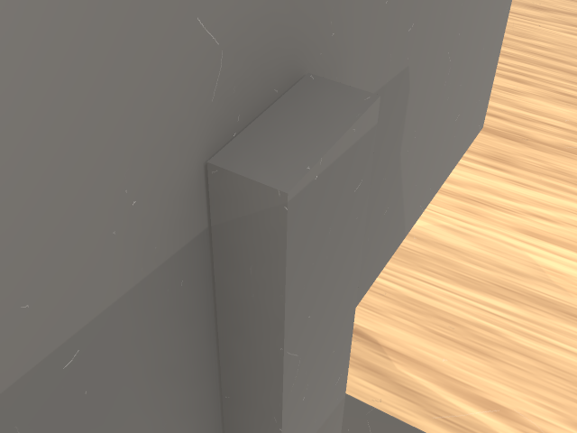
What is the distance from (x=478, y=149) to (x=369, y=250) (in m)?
0.346

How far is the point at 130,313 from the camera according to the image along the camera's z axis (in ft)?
0.639

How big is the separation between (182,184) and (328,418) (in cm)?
15.6

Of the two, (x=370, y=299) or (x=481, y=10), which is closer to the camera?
(x=481, y=10)

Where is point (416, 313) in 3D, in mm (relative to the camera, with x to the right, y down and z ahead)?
(92, 69, 533)

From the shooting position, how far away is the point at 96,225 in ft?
0.552

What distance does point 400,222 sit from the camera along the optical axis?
0.413 metres

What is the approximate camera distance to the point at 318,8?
229 mm

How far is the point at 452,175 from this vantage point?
65.5 cm

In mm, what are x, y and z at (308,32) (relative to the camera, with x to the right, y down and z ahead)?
(6, -56, 228)

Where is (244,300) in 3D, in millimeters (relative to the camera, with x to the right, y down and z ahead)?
(-13, 26, 226)

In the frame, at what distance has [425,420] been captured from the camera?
18.34 inches

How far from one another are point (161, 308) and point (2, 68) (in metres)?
0.096

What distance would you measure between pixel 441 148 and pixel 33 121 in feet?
1.070

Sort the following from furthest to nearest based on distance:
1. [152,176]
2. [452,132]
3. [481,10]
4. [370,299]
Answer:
[370,299]
[452,132]
[481,10]
[152,176]

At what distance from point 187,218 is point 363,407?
292 millimetres

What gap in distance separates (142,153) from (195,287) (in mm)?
60

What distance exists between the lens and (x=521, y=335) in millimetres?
520

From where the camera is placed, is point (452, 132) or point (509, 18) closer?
point (452, 132)

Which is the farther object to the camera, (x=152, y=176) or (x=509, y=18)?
(x=509, y=18)

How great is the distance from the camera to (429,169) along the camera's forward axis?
0.428 meters

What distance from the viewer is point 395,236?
0.414 metres

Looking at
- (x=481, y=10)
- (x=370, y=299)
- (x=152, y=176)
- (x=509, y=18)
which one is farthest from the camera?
(x=509, y=18)
